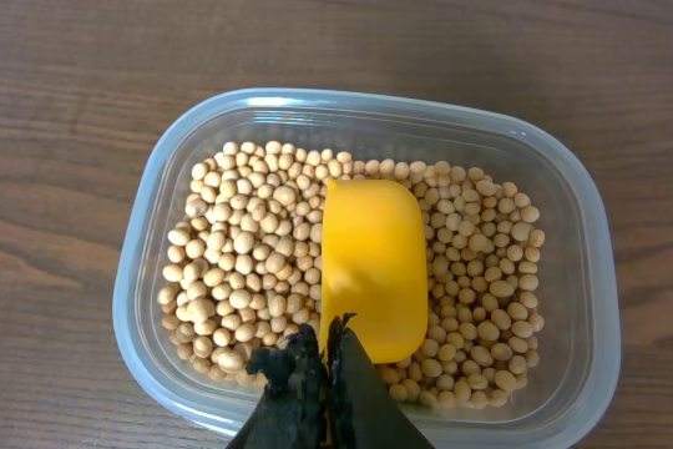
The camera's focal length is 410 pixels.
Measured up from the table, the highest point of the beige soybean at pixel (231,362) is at 6 centimetres.
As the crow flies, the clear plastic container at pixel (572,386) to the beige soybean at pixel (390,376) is 6 centimetres.
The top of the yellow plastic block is 8 centimetres above the table.
